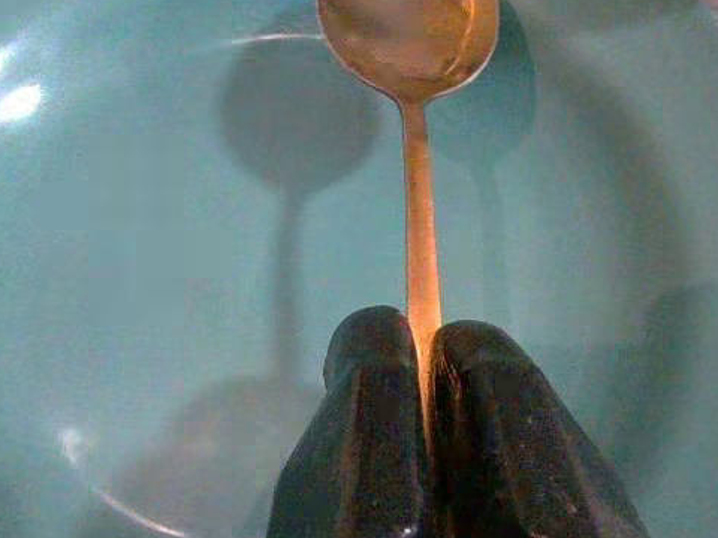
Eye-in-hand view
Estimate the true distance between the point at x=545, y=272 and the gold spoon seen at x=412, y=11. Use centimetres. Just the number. 6.3
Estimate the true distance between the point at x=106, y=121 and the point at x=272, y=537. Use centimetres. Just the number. 12.4
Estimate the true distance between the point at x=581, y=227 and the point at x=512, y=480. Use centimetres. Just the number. 8.1
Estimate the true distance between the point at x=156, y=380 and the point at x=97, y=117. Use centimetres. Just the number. 7.0
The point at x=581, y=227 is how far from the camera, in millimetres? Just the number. 128
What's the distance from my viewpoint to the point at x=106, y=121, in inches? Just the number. 6.0
